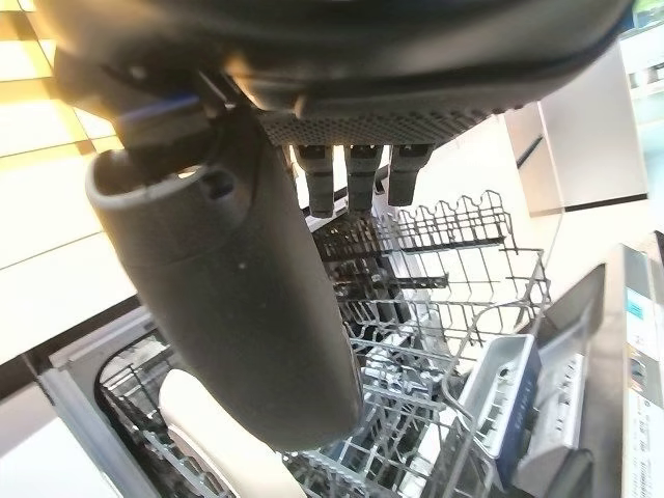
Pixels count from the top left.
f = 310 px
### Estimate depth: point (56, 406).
It's 25.8 centimetres away.

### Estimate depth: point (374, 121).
It's 7.4 centimetres away.

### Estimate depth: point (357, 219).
It's 55.0 centimetres away.

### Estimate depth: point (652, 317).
It's 27.5 centimetres away.

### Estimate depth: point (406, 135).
It's 8.1 centimetres away.

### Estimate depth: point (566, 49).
It's 4.7 centimetres away.

